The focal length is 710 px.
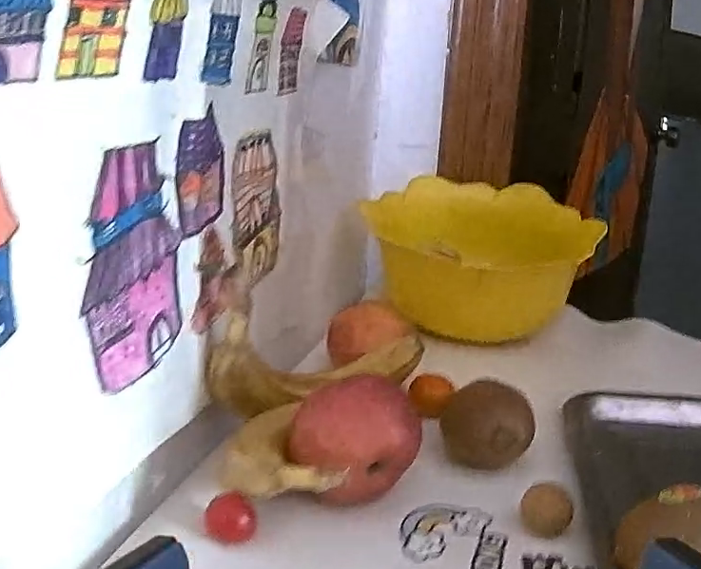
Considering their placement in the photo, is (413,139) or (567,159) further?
(567,159)

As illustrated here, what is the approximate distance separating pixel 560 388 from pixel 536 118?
477mm

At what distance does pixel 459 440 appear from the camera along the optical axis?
1.309ft

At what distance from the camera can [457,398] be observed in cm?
41.5

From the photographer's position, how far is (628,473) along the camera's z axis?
0.410 meters

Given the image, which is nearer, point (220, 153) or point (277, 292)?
point (220, 153)

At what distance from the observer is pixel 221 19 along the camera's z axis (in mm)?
365

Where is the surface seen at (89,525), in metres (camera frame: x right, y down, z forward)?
(-0.122, 0.107, 0.296)

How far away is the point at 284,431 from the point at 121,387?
0.101m

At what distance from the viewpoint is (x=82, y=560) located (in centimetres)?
29.0

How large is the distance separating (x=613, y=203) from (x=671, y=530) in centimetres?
107.5

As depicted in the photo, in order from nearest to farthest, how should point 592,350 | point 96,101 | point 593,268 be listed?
point 96,101
point 592,350
point 593,268

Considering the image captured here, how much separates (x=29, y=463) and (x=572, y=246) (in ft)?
1.711

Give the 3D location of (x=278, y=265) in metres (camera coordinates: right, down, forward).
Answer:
(-0.051, -0.014, 0.494)

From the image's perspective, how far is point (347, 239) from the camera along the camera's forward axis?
0.671 metres

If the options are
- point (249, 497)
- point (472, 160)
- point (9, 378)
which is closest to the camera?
point (9, 378)

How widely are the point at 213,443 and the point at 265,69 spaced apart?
23.5cm

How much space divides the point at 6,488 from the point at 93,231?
4.40 inches

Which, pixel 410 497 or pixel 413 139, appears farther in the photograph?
pixel 413 139

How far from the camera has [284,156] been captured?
1.601ft

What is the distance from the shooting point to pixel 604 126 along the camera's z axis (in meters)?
1.141

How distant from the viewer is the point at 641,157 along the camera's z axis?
1435mm

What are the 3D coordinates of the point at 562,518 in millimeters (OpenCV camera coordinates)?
(110, 121, 340)
